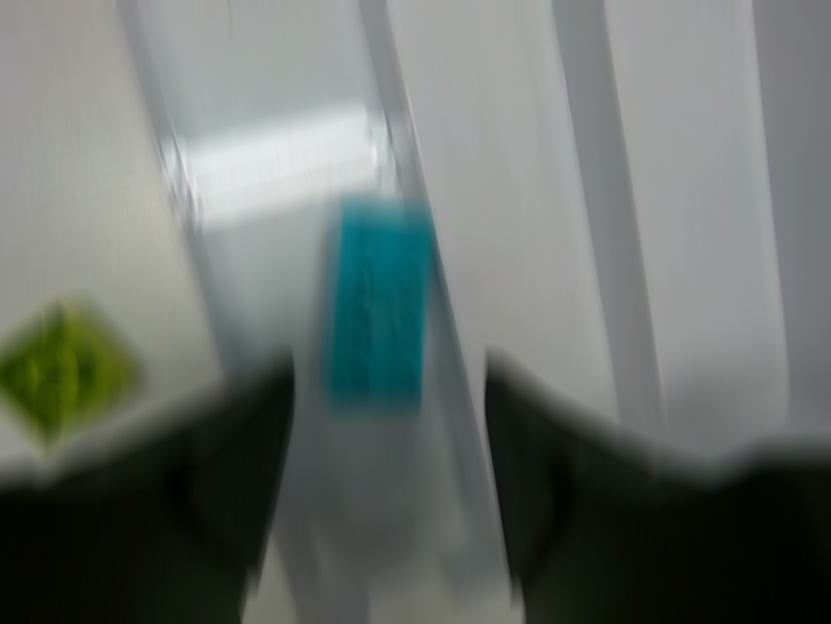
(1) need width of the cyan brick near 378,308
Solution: About 0.032 m.
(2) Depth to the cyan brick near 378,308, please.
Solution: About 0.176 m.
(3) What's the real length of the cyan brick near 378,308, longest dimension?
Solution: About 0.065 m.
